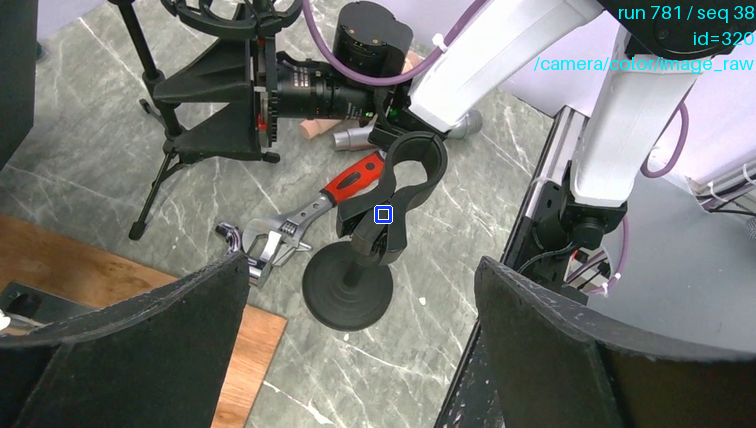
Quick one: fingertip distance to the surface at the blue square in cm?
approx 11.3 cm
